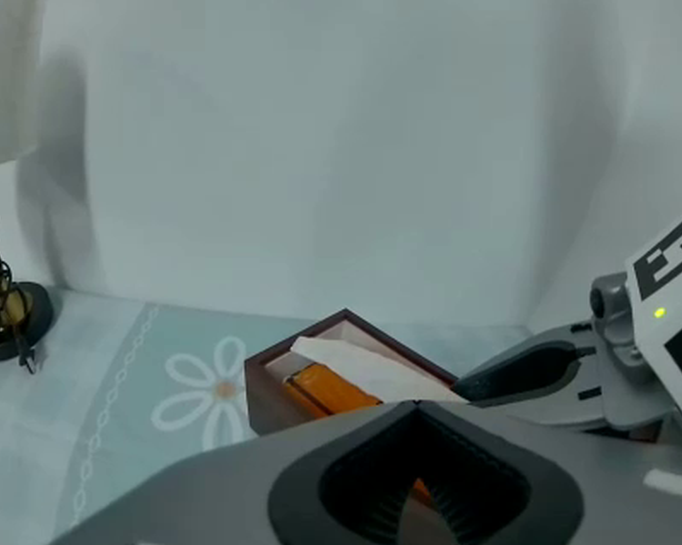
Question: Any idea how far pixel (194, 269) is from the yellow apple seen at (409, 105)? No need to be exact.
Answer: Yellow apple not visible

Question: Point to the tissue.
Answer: (363, 369)

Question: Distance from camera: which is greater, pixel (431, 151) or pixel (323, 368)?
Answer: Pixel (431, 151)

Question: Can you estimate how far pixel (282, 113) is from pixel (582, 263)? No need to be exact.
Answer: 24 inches

